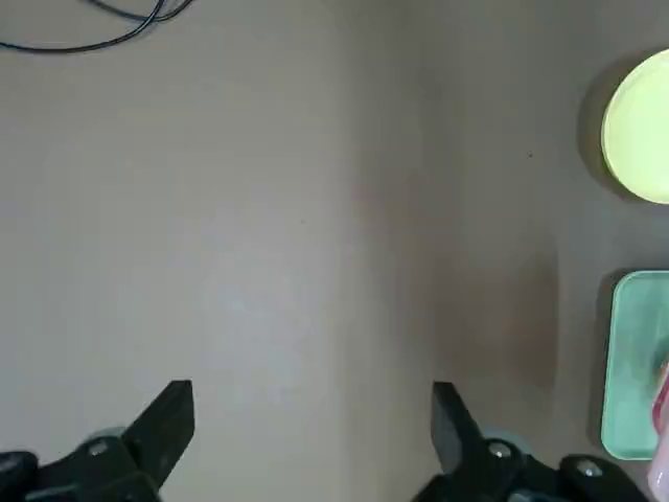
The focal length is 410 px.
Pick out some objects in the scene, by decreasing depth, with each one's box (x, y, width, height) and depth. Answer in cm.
- green plastic tray: [601, 271, 68, 189]; 54.0 cm
- yellow round plate: [601, 50, 68, 154]; 50.4 cm

